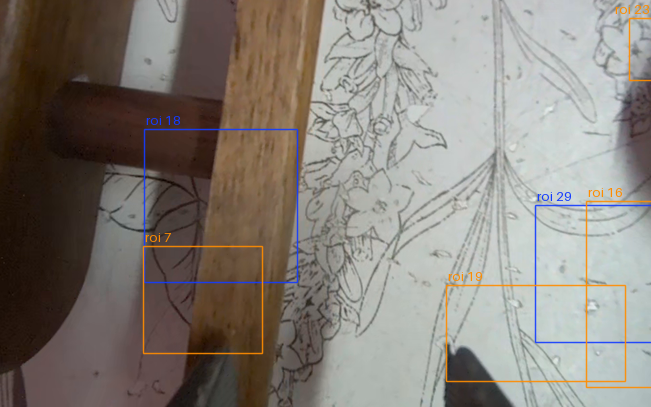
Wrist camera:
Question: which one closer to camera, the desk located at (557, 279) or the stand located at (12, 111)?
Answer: the stand

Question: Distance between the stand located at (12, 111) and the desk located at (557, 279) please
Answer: 158 mm

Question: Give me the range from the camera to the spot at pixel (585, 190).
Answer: 143 mm

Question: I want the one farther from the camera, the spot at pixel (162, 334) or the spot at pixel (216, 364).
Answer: the spot at pixel (162, 334)

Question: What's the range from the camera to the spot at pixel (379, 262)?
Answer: 152 mm

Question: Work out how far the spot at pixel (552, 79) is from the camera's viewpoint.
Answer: 140 mm

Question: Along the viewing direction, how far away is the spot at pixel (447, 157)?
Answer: 146 mm

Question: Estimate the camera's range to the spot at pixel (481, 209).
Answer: 147 mm

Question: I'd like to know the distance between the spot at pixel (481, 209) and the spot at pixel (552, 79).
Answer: 46 mm

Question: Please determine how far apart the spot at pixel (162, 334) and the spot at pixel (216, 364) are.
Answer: 74 mm

